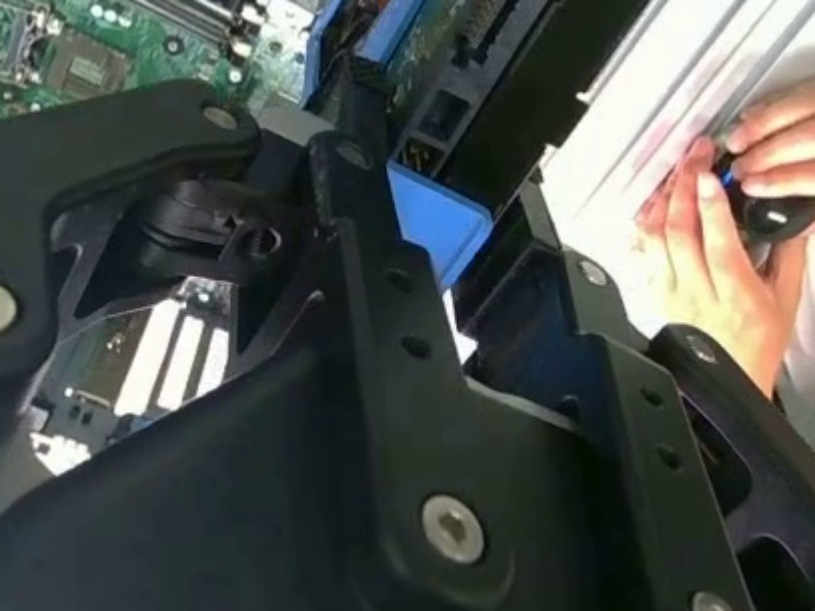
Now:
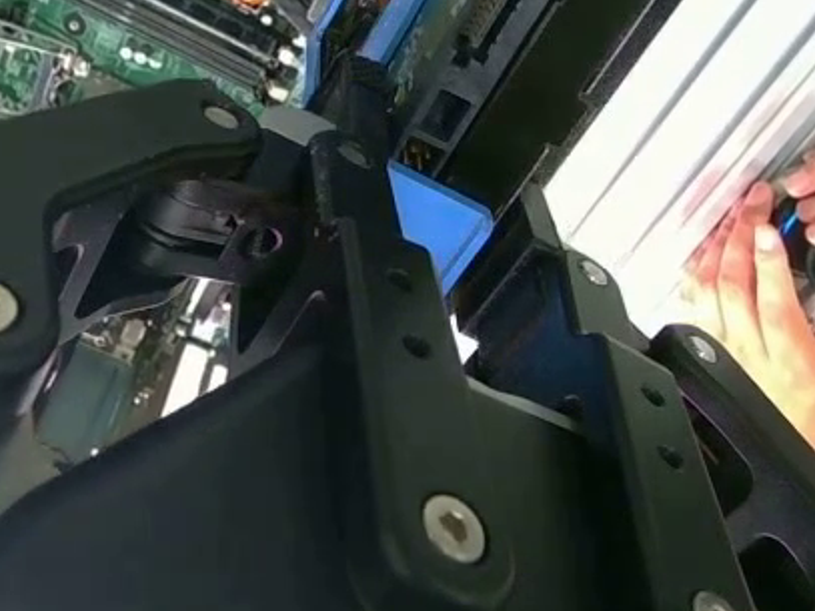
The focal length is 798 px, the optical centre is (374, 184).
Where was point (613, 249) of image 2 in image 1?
[570, 207]
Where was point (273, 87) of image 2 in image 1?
[237, 43]
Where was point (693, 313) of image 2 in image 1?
[646, 263]
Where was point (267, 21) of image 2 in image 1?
out of view
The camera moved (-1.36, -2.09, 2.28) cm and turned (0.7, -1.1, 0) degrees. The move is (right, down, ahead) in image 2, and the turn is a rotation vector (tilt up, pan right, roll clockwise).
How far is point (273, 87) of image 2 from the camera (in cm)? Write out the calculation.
Match in image 1: (237, 43)
Lens distortion: small
Without the rotation = (237, 43) rotated by (-0.7, 1.1, 0) degrees = (253, 53)
Shift in y = 53 − 87 = -34 px
Pixels from centre = 53 − 184 = -131 px
Depth = (focal length × move down − pixels from centre × move ahead) ÷ shift = (798 × (-2.09) − (-131) × 2.28) ÷ (-34) = (-1667.82 − (-298.68)) ÷ (-34) = -1369.14 ÷ (-34) = 40.3 cm
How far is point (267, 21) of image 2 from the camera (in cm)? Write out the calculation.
Match in image 1: out of view, so can't triangulate
Depth by eye ≈ 40.4 cm
